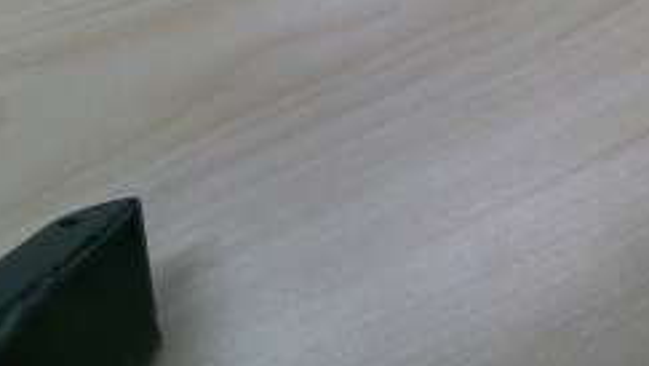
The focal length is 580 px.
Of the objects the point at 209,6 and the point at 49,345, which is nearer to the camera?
the point at 49,345

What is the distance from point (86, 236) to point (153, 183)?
4.0 cm

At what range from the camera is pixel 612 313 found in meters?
0.095

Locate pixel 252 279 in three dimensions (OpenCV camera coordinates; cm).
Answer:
(-1.2, 1.7, 10.3)

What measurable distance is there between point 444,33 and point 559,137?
34mm

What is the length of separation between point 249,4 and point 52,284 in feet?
0.281

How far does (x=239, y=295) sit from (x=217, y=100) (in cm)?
4.2

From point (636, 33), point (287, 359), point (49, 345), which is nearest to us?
point (49, 345)

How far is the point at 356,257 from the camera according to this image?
0.103 meters

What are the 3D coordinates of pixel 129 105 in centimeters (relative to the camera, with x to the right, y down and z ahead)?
(-3.9, -1.6, 12.2)

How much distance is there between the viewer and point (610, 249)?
0.327 feet

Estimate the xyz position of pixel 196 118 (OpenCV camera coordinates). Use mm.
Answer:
(-26, -13, 120)

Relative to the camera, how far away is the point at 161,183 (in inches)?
4.47

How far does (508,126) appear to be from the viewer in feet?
0.371

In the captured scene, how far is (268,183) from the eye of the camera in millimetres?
112

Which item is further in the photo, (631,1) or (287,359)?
(631,1)

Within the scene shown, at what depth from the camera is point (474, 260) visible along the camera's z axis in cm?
10.1

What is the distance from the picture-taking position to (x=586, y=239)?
0.101 metres

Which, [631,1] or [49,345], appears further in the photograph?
[631,1]

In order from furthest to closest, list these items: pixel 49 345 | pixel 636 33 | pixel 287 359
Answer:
1. pixel 636 33
2. pixel 287 359
3. pixel 49 345

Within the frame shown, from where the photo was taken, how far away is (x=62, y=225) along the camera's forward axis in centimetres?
7.8

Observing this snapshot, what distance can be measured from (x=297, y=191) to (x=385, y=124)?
0.073ft

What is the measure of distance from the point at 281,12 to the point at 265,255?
57 mm
